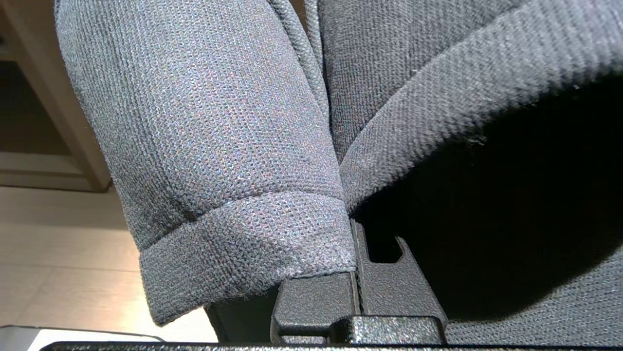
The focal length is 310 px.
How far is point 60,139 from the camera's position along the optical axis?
1.001 m

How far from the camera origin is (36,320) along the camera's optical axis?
69.3 cm

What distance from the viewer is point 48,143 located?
0.986 m

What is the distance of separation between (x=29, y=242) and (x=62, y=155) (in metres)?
0.269

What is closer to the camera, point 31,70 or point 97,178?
point 31,70

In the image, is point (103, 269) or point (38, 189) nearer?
point (103, 269)

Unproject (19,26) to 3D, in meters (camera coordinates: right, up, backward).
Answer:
(-0.593, 0.306, -0.640)

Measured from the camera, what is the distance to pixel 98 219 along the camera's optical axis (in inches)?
34.99

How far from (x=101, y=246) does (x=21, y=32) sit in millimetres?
518

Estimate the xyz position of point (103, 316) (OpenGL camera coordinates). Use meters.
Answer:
(-0.469, -0.317, -0.706)

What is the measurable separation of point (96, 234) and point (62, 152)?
311 millimetres

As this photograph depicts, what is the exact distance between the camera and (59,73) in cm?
74.3

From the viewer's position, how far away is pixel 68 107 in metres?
0.781

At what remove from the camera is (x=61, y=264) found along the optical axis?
78.8 centimetres

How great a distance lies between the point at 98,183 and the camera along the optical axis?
0.927 meters

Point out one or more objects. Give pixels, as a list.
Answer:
- slippers [218, 121]

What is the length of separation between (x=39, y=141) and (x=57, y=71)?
1.274 ft
